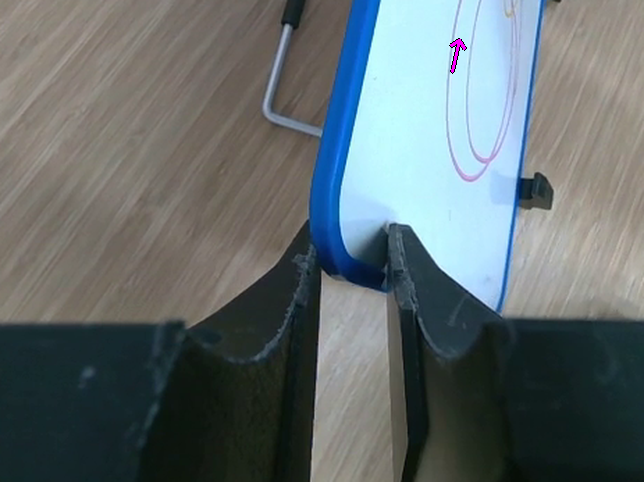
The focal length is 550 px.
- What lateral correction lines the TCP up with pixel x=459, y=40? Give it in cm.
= 3.5 right
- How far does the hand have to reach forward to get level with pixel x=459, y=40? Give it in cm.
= 7.5
